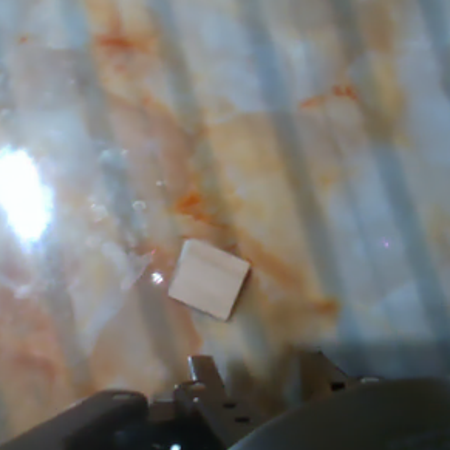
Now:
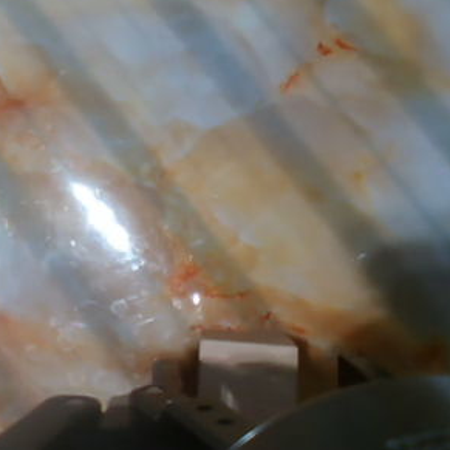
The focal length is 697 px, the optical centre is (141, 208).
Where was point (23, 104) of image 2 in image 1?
[129, 46]
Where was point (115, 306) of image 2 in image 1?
[136, 204]
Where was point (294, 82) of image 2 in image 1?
[310, 104]
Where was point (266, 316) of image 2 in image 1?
[233, 246]
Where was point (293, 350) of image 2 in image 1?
[247, 263]
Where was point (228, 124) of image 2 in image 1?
[256, 114]
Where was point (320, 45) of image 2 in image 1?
[336, 87]
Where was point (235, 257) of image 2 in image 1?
[228, 201]
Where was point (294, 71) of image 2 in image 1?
[312, 97]
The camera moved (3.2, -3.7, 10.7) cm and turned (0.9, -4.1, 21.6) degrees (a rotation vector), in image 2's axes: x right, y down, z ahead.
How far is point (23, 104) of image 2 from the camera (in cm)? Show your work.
In image 1: (129, 46)
Lens distortion: small
With the camera's turn undone = (129, 46) rotated by (-0.9, 4.1, -21.6) degrees = (121, 64)
Parallax in x = 121 - 23 = 98 px
Pixels from centre = 121 - 141 = -20 px
Depth = (focal length * move right - pixels from centre * move ahead) / parallax = (697 * 3.2 - (-20) * 10.7) / 98 = (2230.4 - (-214)) / 98 = 2444.4 / 98 = 24.9 cm
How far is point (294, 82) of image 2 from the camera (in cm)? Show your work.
In image 1: (310, 104)
Lens distortion: small
With the camera's turn undone = (310, 104) rotated by (-0.9, 4.1, -21.6) degrees = (313, 48)
Parallax in y = 48 - 82 = -34 px
Pixels from centre = 48 - 208 = -160 px
Depth = (focal length * move down - pixels from centre * move ahead) / parallax = (697 * (-3.7) - (-160) * 10.7) / (-34) = (-2578.9 - (-1712)) / (-34) = -866.9 / (-34) = 25.5 cm
